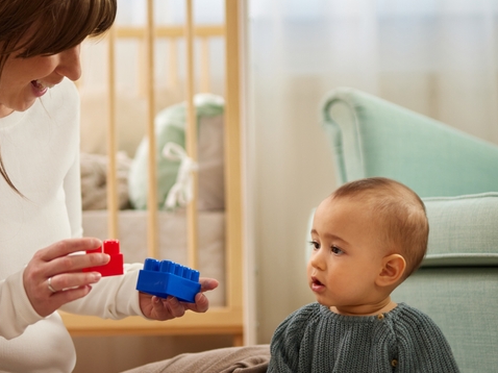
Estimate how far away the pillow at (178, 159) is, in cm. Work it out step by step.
Opposite edges: (175, 104), (175, 208)
True size ≈ 23.1 cm
Size in pixels = 208 - 104 = 104 px
Focal length ≈ 870 px
Distance from the camera = focal length × true size / size in pixels = 870 × 23.1 / 104 = 193.2 cm
